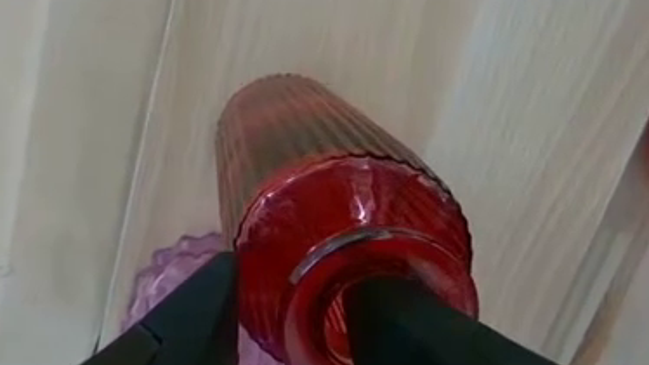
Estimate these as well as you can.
Looking through the wrist camera, the vertical separation between the gripper's forward line and the ribbed red vase at x=330, y=193 is 1.8 cm up.
To be in line with the ribbed red vase at x=330, y=193, the fingertips should slide 0.5 cm right.
